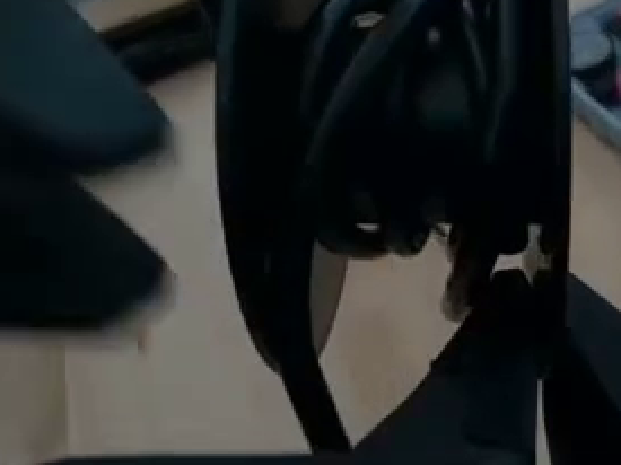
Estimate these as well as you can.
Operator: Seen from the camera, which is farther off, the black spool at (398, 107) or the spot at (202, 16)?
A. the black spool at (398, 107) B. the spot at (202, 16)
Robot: B. the spot at (202, 16)
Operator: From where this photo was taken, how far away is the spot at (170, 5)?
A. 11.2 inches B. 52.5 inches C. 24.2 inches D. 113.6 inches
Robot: C. 24.2 inches
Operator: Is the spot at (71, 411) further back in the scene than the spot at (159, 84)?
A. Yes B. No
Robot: B. No
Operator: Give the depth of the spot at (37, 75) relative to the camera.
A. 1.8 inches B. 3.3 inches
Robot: B. 3.3 inches
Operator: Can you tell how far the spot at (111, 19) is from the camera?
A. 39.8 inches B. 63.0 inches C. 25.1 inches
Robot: C. 25.1 inches
